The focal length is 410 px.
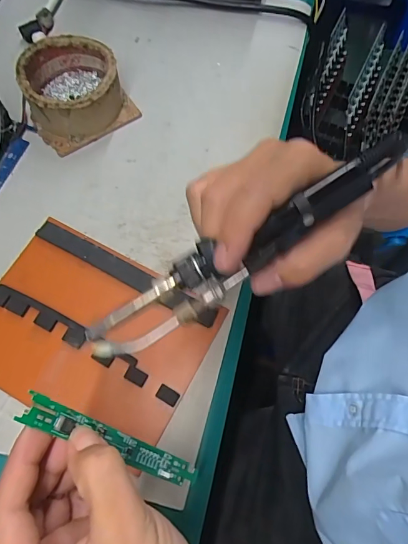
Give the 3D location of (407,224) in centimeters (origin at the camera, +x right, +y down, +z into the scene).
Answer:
(17.4, -4.0, 34.5)

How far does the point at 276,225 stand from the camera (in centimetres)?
22.4

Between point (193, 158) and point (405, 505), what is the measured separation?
313mm

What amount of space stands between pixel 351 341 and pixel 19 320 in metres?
0.304

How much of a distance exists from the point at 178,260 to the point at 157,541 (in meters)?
0.198

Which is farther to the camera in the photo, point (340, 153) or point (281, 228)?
point (340, 153)

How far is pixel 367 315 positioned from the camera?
0.413 m

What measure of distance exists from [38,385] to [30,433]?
0.106m

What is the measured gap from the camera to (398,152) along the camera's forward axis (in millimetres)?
237

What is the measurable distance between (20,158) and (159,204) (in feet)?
0.446

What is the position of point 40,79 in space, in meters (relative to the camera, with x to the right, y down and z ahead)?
(-0.152, -0.180, 0.379)

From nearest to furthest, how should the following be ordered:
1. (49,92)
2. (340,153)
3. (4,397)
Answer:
(4,397) < (49,92) < (340,153)

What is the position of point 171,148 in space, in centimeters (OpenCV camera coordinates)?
(-2.9, -11.3, 37.1)

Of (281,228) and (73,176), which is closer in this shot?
(281,228)

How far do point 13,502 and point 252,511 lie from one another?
1.147ft

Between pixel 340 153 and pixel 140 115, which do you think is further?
pixel 340 153

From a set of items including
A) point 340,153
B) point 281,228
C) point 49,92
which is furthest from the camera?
point 340,153

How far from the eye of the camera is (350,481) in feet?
1.043

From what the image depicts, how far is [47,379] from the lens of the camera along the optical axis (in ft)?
0.968

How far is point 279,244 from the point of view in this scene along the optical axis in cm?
22.8

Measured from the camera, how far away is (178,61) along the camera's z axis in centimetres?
40.6

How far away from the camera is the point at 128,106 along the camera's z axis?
15.07 inches

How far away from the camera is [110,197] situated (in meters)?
0.353
